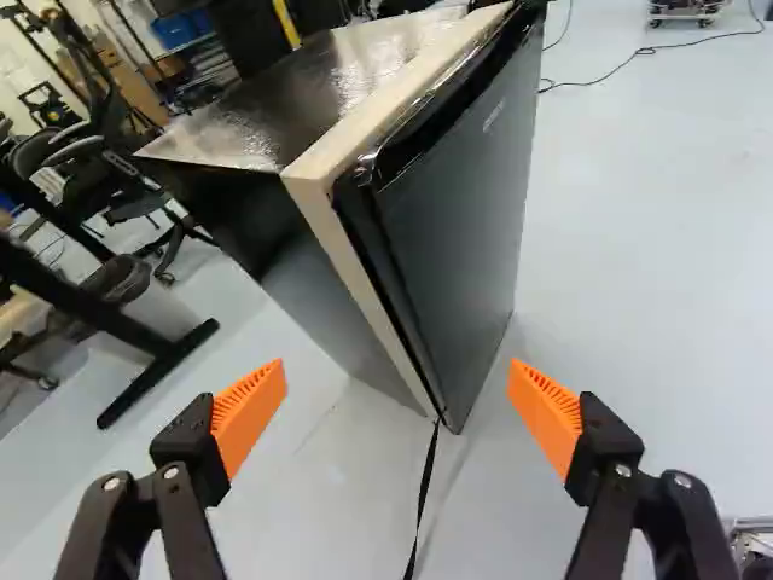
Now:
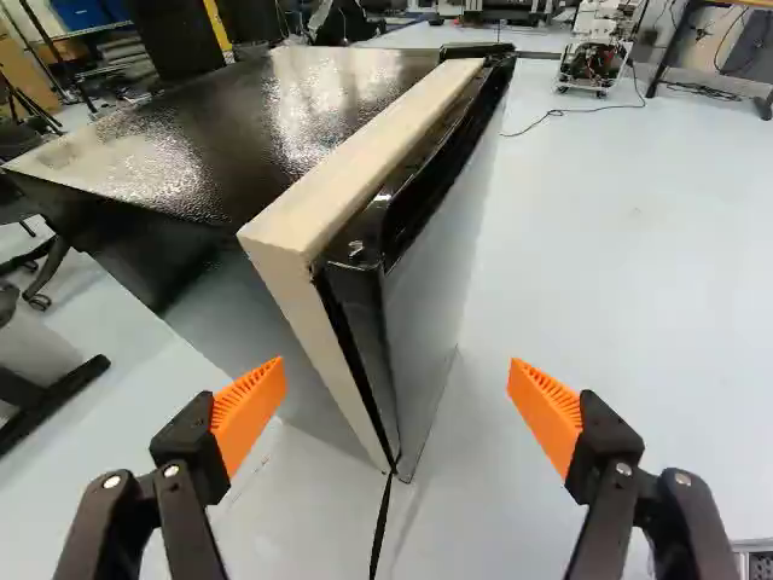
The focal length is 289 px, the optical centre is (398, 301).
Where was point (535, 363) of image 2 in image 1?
[602, 329]
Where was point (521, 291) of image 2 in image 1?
[590, 255]
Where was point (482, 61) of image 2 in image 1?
[511, 3]
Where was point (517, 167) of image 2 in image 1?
[595, 118]
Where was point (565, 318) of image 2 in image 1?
[643, 282]
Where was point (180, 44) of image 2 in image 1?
[256, 46]
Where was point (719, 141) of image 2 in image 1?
out of view
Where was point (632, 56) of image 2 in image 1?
out of view
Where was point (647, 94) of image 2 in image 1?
[767, 16]
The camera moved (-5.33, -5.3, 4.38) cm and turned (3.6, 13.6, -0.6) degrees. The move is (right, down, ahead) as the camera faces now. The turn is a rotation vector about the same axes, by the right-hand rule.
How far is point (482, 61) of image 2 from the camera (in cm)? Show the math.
Match in image 1: (511, 3)
Lens distortion: too large to triangulate
Depth by eye ≈ 39.0 cm
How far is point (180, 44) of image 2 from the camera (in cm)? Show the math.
Match in image 1: (256, 46)
Lens distortion: too large to triangulate
Depth by eye ≈ 268.9 cm
